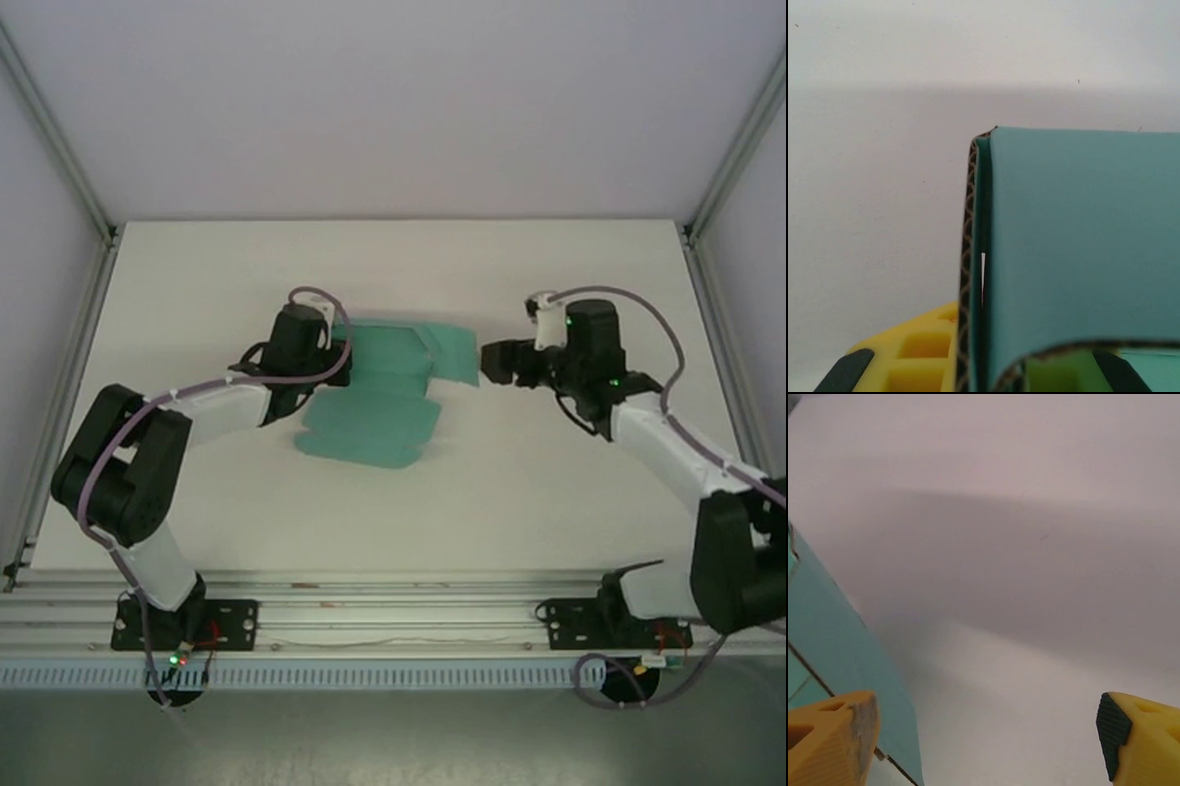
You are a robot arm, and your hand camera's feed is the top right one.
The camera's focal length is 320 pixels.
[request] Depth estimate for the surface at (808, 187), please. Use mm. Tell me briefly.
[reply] I'd say 162 millimetres.
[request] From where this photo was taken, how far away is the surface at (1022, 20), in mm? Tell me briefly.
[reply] Roughly 254 millimetres from the viewpoint.
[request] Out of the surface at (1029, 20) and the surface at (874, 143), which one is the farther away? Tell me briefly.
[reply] Probably the surface at (1029, 20).
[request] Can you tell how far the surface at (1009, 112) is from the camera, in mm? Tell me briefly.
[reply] It's about 216 millimetres away.
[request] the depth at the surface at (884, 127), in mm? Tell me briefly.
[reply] Its depth is about 186 millimetres.
